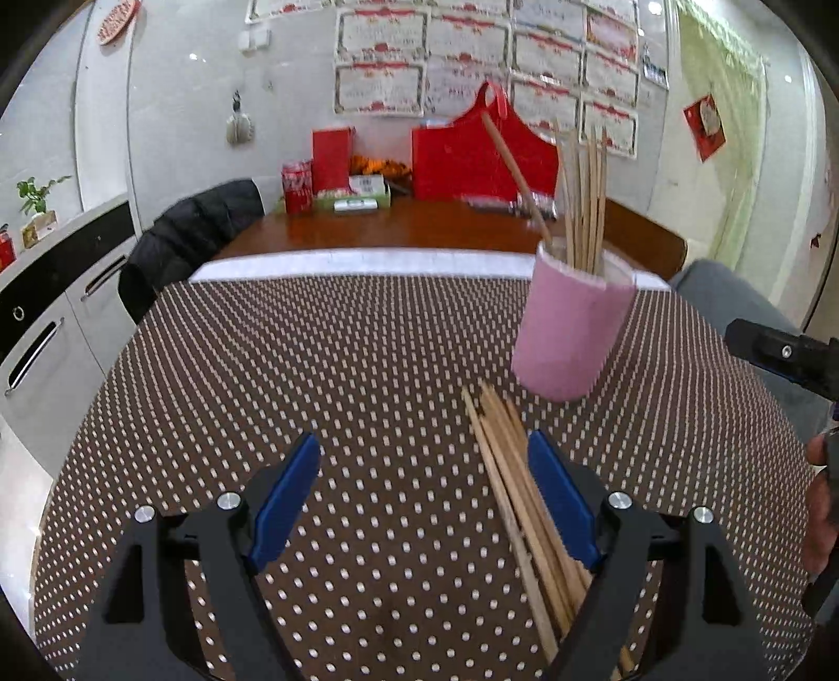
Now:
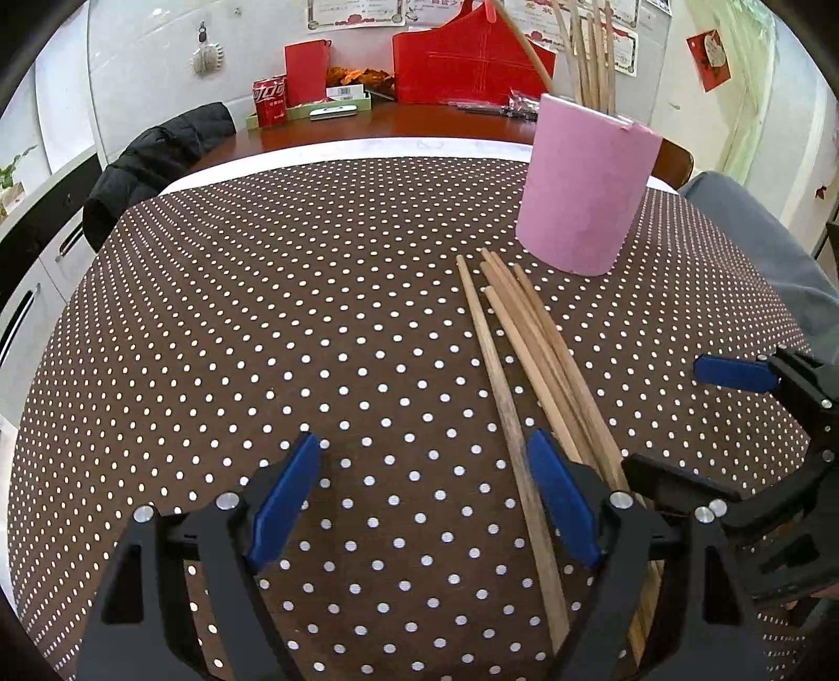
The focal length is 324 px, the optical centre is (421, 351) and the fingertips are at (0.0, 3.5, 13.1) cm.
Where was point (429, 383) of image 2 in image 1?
[437, 498]
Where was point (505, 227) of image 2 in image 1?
[503, 357]
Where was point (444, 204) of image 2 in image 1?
[453, 329]
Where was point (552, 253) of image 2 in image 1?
[539, 386]
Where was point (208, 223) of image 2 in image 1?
[246, 326]
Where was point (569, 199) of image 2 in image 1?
[553, 348]
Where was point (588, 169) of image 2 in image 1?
[569, 326]
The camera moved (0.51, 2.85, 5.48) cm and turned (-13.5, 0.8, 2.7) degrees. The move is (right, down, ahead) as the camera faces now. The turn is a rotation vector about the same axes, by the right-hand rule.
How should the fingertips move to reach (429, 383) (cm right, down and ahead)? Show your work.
Match in image 1: (437, 498)
Lens distortion: too large to triangulate
Estimated depth: about 13.9 cm
Right of the camera = (x - centre x) * depth / focal length = (429 - 421) * 13.9 / 324 = 0.3 cm
Down from the camera = (y - centre y) * depth / focal length = (383 - 351) * 13.9 / 324 = 1.4 cm
From the fingertips = (right, down, depth) - fingertips = (0.3, 1.4, 13.9) - (0.0, 3.5, 13.1) = (0.3, -2.1, 0.8) cm
Between the fingers? maybe
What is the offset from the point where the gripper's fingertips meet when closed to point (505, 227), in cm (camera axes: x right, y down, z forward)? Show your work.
Match in image 1: (503, 357)
Lens distortion: too large to triangulate
Estimated depth: about 22.4 cm
Right of the camera: about 6.3 cm
Down from the camera: about -9.3 cm
From the fingertips = (right, down, depth) - fingertips = (6.3, -9.3, 22.4) - (0.0, 3.5, 13.1) = (6.3, -12.8, 9.3) cm
Between the fingers? no
